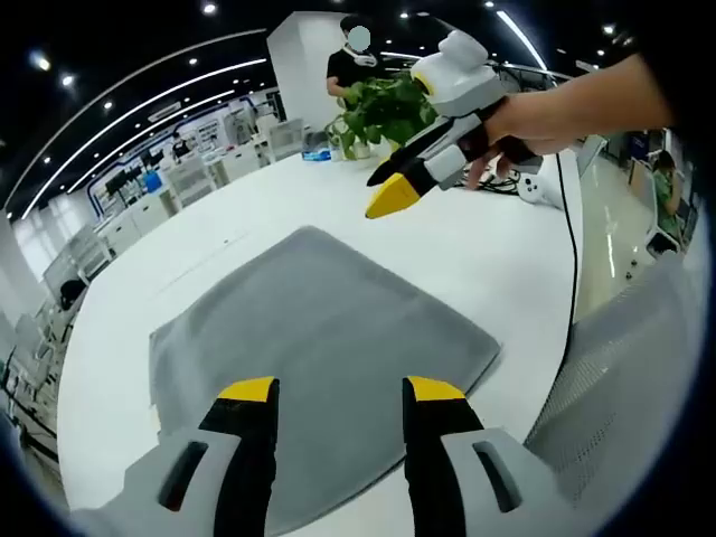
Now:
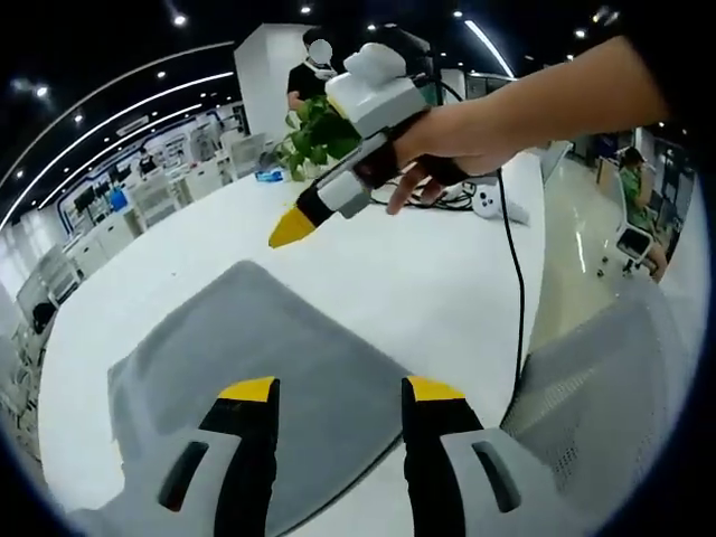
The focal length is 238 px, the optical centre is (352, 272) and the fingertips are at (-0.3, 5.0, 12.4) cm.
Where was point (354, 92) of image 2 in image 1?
[450, 75]
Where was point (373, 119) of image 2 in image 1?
[467, 100]
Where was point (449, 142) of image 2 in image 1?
[527, 126]
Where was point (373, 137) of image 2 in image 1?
[468, 116]
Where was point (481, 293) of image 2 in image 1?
[533, 267]
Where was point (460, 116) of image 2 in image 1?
[537, 103]
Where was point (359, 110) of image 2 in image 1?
[454, 91]
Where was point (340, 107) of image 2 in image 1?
[434, 88]
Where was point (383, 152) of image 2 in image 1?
[478, 131]
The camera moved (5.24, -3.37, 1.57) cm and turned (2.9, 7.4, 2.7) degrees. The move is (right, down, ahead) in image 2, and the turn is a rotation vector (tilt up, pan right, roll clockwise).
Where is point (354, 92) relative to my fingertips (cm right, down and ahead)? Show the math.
In image 1: (450, 75)
Lens distortion: too large to triangulate
Estimated depth ≈ 15.1 cm
Right of the camera ≈ 0.2 cm
Down from the camera ≈ -14.5 cm
From the fingertips = (right, down, depth) - fingertips = (0.2, -14.5, 15.1) - (-0.3, 5.0, 12.4) = (0.5, -19.5, 2.7) cm
Between the fingers? no
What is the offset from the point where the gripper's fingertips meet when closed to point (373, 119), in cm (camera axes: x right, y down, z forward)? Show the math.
In image 1: (467, 100)
Lens distortion: too large to triangulate
Estimated depth ≈ 16.0 cm
Right of the camera ≈ 1.7 cm
Down from the camera ≈ -12.2 cm
From the fingertips = (right, down, depth) - fingertips = (1.7, -12.2, 16.0) - (-0.3, 5.0, 12.4) = (2.0, -17.2, 3.6) cm
Between the fingers? no
